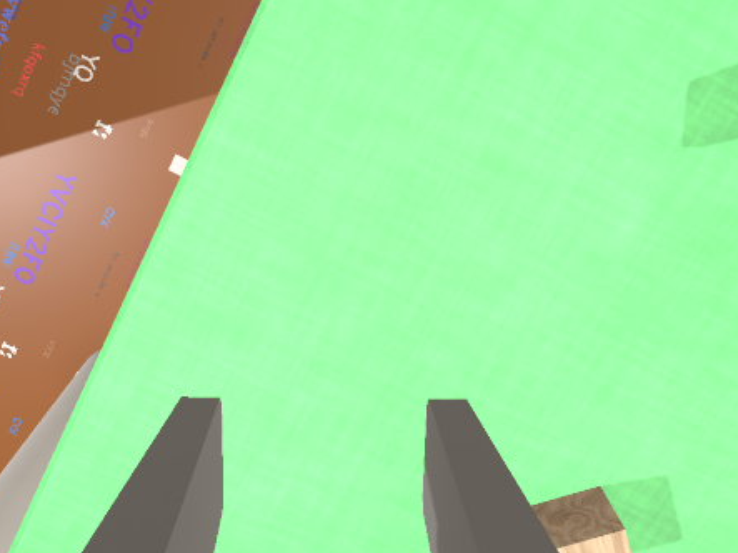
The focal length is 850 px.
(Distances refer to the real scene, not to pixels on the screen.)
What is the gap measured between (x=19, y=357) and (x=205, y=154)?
2.648 ft

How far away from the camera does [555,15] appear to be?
240mm

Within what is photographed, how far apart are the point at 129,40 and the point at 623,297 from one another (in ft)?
2.403

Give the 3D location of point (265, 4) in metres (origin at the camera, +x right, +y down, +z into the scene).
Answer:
(-0.029, -0.076, 0.237)

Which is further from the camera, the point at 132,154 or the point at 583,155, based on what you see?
the point at 132,154

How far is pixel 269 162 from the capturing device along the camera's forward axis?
0.816ft

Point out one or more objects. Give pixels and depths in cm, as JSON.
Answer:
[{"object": "cube", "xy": [587, 532], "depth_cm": 26.2}]

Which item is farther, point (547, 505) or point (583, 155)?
point (547, 505)

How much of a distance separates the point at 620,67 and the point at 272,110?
3.98 inches

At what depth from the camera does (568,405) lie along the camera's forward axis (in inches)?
10.79

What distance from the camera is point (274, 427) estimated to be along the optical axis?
0.894ft

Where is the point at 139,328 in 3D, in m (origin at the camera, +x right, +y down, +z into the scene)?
(-0.071, 0.016, 0.262)

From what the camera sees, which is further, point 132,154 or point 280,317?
point 132,154

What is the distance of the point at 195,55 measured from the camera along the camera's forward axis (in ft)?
2.877

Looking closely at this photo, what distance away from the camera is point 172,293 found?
25.9cm

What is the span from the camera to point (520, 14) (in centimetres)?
24.0

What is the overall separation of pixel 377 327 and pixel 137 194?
706mm

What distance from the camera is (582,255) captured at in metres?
0.260
